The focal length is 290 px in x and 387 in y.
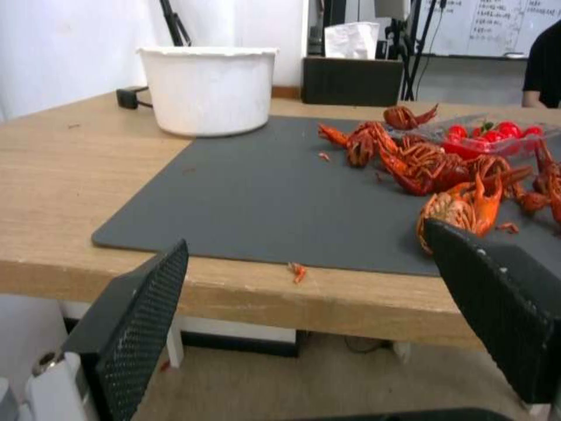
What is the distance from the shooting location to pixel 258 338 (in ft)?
3.987

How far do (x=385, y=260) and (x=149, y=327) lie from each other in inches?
6.41

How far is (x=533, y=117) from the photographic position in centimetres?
65.2

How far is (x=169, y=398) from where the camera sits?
1040mm

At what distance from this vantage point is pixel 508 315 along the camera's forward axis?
75 mm

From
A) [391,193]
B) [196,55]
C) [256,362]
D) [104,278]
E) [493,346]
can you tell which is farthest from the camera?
[256,362]

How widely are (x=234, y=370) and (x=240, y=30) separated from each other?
93.1cm

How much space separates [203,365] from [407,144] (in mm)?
1071

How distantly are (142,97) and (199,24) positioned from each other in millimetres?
215

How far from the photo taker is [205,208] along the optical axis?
0.257 metres

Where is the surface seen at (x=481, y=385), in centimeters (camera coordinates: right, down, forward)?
(79.1, 50.3, 110.5)

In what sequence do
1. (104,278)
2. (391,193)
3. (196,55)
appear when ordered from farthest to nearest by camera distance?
(196,55) > (391,193) > (104,278)

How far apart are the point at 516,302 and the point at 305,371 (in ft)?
3.824

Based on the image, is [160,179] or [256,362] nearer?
[160,179]

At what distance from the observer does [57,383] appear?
62 millimetres

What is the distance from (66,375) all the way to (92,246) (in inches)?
7.09

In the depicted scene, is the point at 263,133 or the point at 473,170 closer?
the point at 473,170

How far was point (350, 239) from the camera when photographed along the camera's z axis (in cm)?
22.2

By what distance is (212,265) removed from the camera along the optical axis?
0.199 m

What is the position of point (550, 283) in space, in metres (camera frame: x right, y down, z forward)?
(0.070, 0.013, 0.073)

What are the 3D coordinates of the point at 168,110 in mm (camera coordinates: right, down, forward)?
(-168, -117, 420)

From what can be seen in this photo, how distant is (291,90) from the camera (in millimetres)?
735

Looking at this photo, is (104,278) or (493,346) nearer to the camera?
(493,346)
